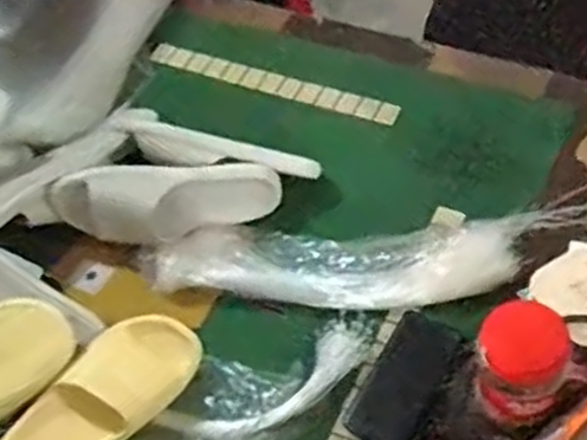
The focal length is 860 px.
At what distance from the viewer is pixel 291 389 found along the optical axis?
92.9cm

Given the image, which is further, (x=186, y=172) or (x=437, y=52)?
(x=437, y=52)

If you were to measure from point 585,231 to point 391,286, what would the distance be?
0.25 m

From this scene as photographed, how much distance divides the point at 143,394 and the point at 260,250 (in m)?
0.22

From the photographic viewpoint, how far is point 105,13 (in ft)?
3.78

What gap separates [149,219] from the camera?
1020 mm

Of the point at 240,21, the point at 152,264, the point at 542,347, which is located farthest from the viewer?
the point at 240,21

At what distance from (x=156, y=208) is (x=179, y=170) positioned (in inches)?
2.03

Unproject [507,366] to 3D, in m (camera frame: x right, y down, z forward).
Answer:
(0.211, 0.145, 0.825)

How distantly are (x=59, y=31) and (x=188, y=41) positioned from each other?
0.643 feet

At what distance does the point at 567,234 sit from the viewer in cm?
100.3

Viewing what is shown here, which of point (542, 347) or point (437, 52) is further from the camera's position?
point (437, 52)

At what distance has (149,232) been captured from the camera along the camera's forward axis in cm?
104.2

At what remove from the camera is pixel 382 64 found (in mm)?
1311

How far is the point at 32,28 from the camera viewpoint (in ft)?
3.58

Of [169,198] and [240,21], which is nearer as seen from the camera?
[169,198]

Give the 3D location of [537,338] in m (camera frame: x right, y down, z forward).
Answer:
(0.238, 0.116, 0.811)

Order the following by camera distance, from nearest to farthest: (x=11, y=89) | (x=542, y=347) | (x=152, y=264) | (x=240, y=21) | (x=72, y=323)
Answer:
(x=542, y=347), (x=72, y=323), (x=152, y=264), (x=11, y=89), (x=240, y=21)

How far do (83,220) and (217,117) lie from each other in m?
0.30

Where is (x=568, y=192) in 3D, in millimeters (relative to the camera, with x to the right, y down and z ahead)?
(345, -36, 1047)

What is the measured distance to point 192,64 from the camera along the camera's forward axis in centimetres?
122.0

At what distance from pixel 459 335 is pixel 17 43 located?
63.8 centimetres

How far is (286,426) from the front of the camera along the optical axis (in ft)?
2.99
